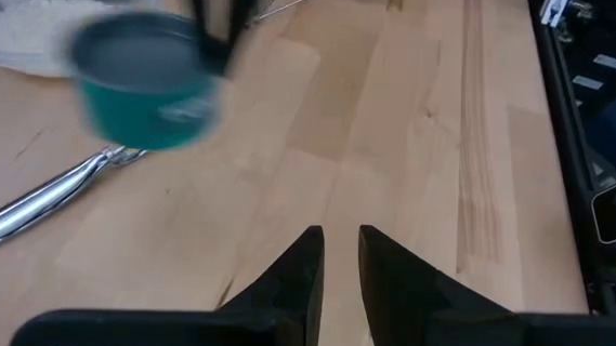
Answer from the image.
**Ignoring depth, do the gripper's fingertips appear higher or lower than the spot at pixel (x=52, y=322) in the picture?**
higher

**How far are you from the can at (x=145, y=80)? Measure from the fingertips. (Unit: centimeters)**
10.4 cm

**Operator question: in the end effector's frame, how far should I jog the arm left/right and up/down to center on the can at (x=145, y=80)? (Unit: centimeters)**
left 7.8 cm / up 4.4 cm

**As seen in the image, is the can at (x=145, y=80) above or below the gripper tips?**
above

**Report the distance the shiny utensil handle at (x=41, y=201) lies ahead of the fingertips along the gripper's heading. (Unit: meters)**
0.094 m

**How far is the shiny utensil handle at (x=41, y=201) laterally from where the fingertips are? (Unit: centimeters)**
left 17.0 cm

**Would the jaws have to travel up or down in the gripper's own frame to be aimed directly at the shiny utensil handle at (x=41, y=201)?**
down

